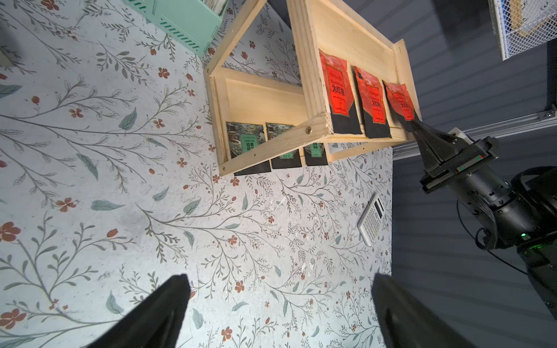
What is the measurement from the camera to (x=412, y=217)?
74.8 centimetres

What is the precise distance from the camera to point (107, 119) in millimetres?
257

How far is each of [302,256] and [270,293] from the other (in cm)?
10.3

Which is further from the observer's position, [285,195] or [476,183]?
[285,195]

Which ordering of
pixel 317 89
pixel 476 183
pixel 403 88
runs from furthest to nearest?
pixel 403 88
pixel 476 183
pixel 317 89

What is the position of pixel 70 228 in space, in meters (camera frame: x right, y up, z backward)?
(-0.236, -0.058, -0.221)

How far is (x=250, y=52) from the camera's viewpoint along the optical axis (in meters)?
0.429

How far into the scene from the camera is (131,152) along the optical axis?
10.52 inches

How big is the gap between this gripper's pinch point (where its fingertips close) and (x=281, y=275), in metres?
0.326

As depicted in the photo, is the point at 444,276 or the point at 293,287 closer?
the point at 293,287

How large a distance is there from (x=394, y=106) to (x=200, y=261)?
381 millimetres

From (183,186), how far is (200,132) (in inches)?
3.59

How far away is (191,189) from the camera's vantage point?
30.9cm

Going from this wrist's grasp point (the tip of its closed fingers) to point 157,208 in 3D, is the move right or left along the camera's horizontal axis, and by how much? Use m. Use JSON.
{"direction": "left", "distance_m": 0.171}

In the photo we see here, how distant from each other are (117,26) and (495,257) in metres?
0.989

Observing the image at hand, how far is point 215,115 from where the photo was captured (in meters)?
0.336

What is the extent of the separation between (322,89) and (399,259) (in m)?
0.786

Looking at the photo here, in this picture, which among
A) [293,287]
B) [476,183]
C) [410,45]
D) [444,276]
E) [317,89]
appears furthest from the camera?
[444,276]

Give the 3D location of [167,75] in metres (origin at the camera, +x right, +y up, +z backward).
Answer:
(-0.177, 0.147, -0.312)

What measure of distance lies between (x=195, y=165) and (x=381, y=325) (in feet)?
0.997

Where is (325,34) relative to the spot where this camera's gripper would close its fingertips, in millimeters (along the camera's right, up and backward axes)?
(54, 202, -131)

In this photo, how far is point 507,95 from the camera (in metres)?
0.569

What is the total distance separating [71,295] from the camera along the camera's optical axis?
0.701 feet

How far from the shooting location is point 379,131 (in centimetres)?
26.2

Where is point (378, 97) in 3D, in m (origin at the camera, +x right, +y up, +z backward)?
(0.141, 0.101, -0.274)

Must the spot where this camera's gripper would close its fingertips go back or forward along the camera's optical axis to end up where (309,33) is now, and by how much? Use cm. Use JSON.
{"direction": "forward", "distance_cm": 8.1}
